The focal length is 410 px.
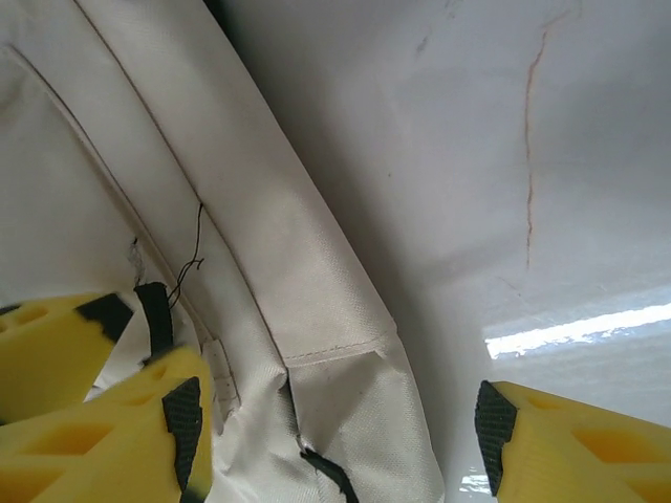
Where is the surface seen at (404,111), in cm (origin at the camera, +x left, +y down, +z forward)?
(-2.3, -4.6, 13.4)

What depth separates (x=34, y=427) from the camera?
69 millimetres

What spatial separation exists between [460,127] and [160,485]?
0.390 feet

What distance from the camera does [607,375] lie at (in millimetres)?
131

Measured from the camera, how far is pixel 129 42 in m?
0.140

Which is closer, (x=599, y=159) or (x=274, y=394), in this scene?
(x=599, y=159)

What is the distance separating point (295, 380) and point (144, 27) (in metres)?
0.139

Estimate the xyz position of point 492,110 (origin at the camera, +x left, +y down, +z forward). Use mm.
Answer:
(-46, -41, 118)

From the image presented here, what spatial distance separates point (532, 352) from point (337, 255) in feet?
0.251

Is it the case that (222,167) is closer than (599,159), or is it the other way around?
(599,159)

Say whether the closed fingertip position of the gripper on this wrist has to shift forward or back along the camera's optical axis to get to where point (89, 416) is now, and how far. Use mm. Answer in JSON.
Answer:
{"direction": "back", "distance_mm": 22}

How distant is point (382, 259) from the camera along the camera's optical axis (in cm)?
16.6

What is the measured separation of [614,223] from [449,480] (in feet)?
0.492

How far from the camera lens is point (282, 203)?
13.8cm

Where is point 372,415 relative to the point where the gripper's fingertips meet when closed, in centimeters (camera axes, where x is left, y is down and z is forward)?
(-1.4, 3.0, 6.4)

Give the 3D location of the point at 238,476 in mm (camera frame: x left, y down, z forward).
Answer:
(43, 102, 186)

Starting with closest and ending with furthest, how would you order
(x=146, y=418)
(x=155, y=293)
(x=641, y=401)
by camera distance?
(x=146, y=418) → (x=641, y=401) → (x=155, y=293)

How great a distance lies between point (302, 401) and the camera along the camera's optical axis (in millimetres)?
164

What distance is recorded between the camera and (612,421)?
0.071 m

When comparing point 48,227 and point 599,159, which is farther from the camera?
point 48,227

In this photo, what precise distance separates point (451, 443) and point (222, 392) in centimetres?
10.6

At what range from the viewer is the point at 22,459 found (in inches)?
2.35

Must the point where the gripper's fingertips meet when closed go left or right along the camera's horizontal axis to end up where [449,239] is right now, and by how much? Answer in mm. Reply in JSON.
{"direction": "right", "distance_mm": 39}

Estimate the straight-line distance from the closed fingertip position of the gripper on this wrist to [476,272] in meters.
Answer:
0.074

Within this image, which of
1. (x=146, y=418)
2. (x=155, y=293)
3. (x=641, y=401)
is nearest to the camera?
(x=146, y=418)

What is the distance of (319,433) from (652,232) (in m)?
0.129

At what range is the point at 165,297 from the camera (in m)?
0.164
